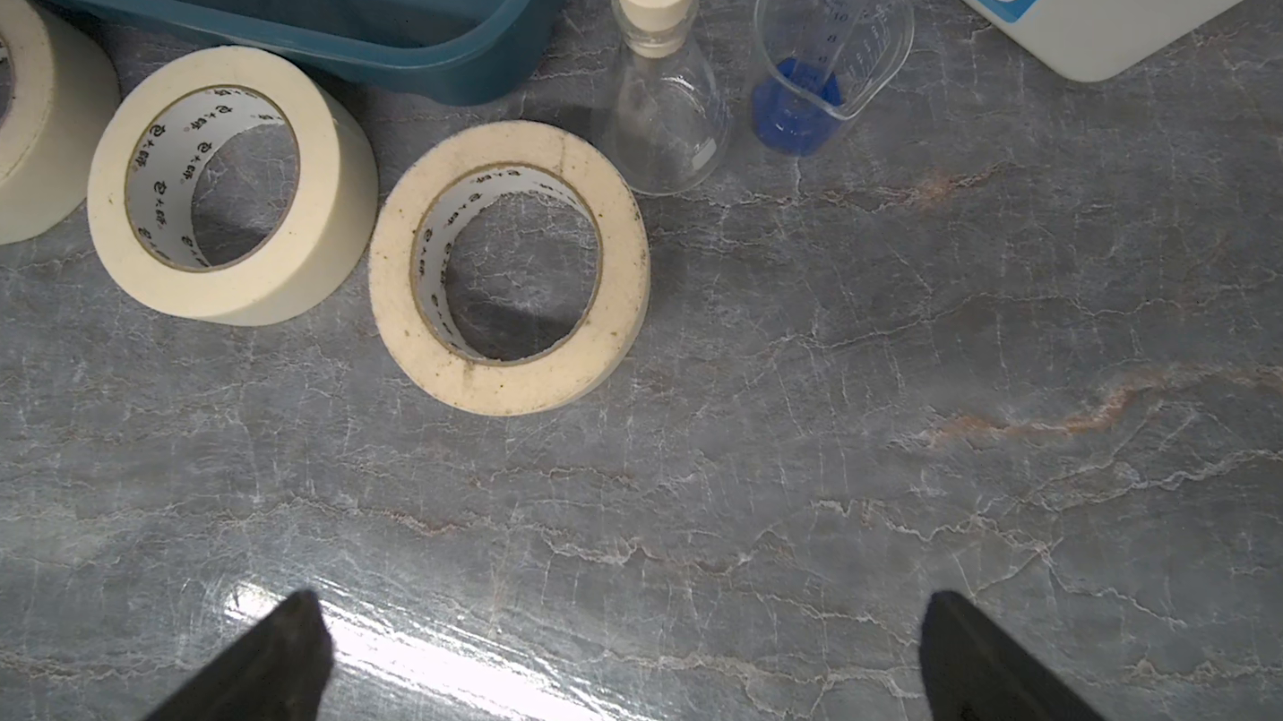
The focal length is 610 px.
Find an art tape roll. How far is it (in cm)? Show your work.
Pixel: (500, 158)
Endpoints: (510, 122), (510, 415)
Size in pixels = 415 − 122 = 293 px
Real size ≈ 11.6 cm
Distance = focal length × real size ÷ size in pixels = 610 × 11.6 ÷ 293 = 24.2 cm
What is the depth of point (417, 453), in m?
0.28
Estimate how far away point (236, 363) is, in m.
0.29
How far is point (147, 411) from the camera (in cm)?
28.9
